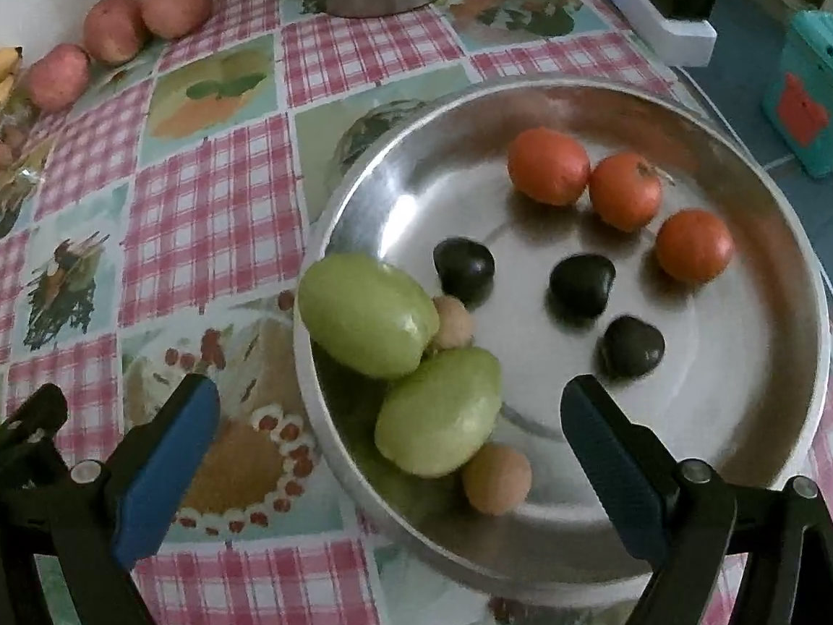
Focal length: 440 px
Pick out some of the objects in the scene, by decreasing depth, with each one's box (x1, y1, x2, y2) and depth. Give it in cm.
- black round fruit: [433, 237, 495, 307]; 18.2 cm
- red tomato: [508, 127, 590, 206]; 18.2 cm
- red tomato: [589, 152, 662, 233]; 17.2 cm
- small brown ball: [429, 295, 475, 352]; 17.0 cm
- black round fruit: [549, 254, 616, 321]; 16.6 cm
- black round fruit: [602, 315, 665, 379]; 15.0 cm
- large metal bowl: [294, 78, 829, 605]; 14.4 cm
- green oval fruit: [296, 253, 439, 379]; 14.3 cm
- green oval fruit: [375, 347, 502, 477]; 14.0 cm
- small brown ball: [461, 443, 532, 516]; 13.8 cm

